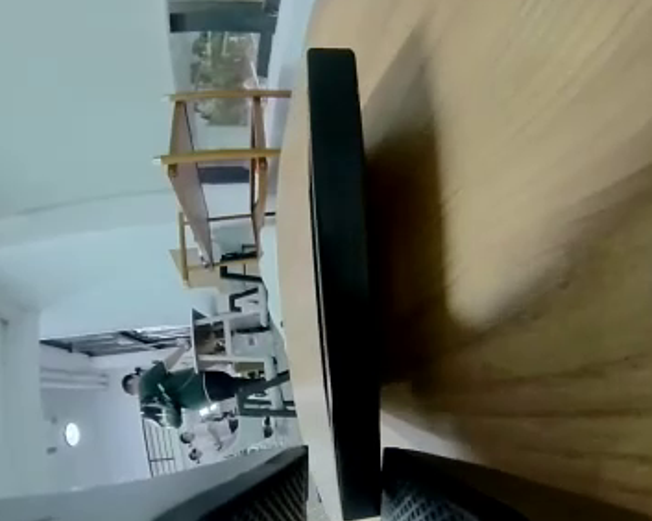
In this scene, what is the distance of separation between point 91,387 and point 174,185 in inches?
312.20

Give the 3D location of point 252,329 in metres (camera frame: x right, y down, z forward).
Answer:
(-0.786, 0.711, 2.827)

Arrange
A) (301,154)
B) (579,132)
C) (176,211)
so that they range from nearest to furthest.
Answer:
(579,132)
(301,154)
(176,211)

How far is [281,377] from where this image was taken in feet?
4.219

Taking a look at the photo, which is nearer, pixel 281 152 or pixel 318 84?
pixel 318 84

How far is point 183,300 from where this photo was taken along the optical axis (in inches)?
99.55

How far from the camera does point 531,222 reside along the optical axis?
6.7 cm

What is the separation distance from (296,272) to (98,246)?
1715 millimetres

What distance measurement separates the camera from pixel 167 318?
2.960m

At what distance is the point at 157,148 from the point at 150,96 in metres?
0.289

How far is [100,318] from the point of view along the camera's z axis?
99.36 inches

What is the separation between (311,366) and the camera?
31.9 centimetres

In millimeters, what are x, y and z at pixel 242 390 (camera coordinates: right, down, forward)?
(-410, 613, 1220)

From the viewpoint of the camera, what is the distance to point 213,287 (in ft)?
7.599

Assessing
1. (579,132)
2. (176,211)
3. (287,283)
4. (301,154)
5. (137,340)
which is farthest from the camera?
(137,340)

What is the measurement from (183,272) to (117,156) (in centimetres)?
68.9

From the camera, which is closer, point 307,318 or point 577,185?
point 577,185

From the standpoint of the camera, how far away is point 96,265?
1622 mm

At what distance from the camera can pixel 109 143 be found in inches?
43.06

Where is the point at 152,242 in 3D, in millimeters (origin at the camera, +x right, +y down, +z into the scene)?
(-1044, -133, 1568)

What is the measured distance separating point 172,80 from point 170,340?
5.977 meters

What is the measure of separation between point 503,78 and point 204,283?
2.351 metres

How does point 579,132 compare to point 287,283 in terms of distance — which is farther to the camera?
point 287,283
